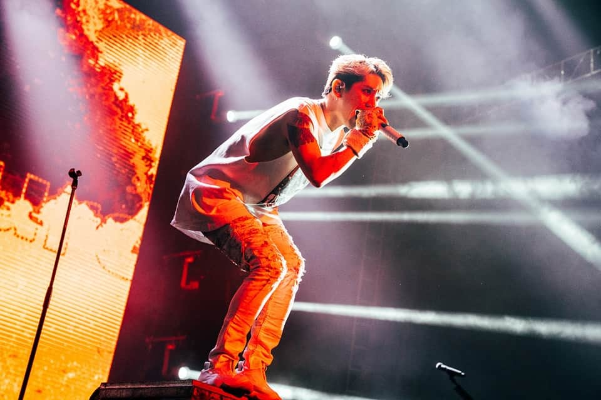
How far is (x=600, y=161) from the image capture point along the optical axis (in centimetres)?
513

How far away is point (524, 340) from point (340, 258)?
216 cm

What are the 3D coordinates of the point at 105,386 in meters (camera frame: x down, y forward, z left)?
(0.80, 2.47, 0.84)

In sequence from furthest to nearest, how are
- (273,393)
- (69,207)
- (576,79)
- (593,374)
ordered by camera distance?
1. (576,79)
2. (593,374)
3. (69,207)
4. (273,393)

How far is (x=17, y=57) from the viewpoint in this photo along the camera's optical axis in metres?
5.72

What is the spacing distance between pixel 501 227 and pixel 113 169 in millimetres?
4176

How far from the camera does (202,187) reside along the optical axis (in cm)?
259

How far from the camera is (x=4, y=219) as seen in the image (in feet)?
17.7

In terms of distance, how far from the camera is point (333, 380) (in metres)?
5.87

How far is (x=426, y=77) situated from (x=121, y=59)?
3.53 m

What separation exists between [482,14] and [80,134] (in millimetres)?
4351

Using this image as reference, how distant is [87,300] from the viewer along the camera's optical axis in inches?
239

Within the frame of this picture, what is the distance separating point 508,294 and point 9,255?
4706mm

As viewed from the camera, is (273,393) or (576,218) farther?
(576,218)

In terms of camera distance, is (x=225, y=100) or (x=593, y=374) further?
(x=225, y=100)

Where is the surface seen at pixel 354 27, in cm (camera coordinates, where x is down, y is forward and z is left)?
(-195, 648, -61)

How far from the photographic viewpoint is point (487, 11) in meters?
5.71

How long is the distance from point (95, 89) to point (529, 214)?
471 cm

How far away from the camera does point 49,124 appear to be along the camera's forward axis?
589 centimetres

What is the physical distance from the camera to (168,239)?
23.1 feet

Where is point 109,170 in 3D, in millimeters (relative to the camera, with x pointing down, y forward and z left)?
(-322, 6359, 2117)

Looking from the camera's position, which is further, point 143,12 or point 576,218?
point 143,12

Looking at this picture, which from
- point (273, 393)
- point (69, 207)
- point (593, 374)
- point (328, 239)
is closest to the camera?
point (273, 393)
